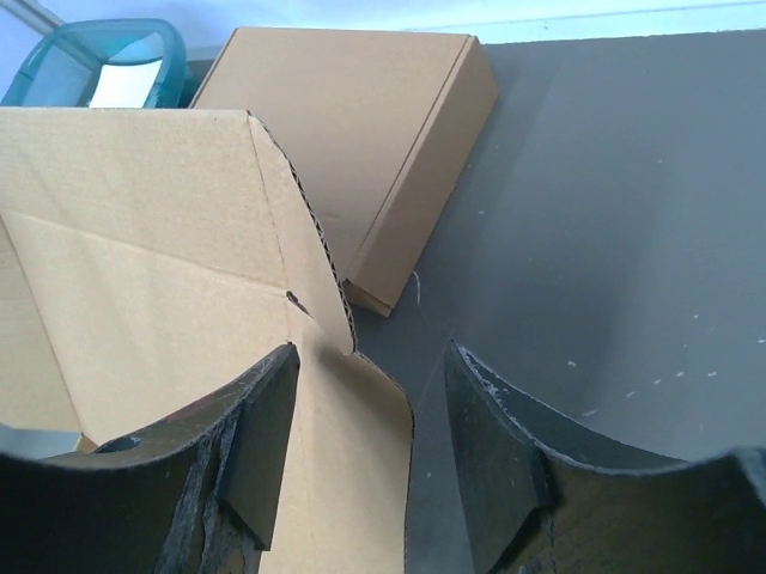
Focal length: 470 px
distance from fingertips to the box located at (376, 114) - 8.7 inches
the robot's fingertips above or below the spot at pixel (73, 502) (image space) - above
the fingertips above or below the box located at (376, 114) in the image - below
